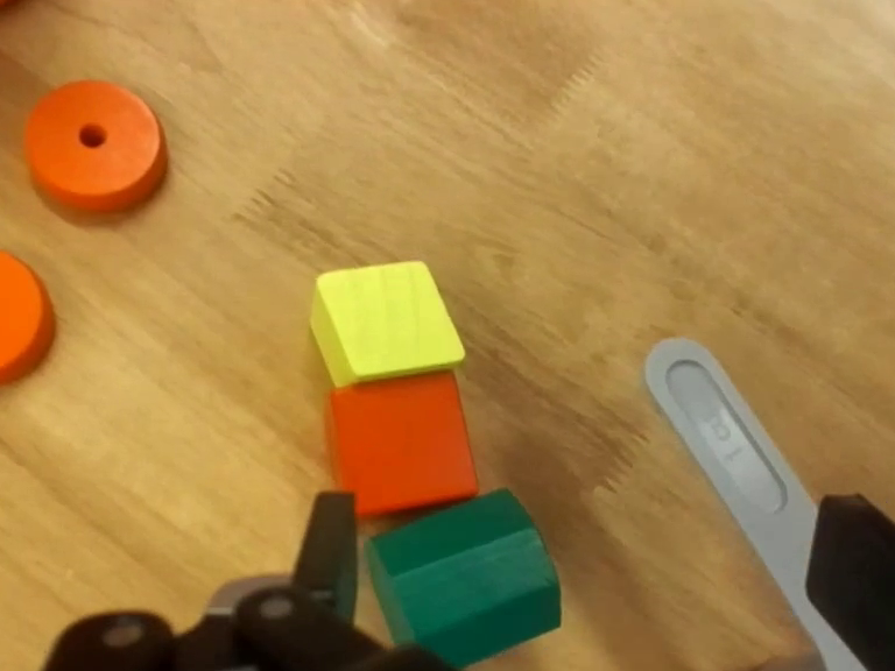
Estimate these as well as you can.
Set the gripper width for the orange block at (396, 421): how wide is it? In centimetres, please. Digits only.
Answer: 3.4
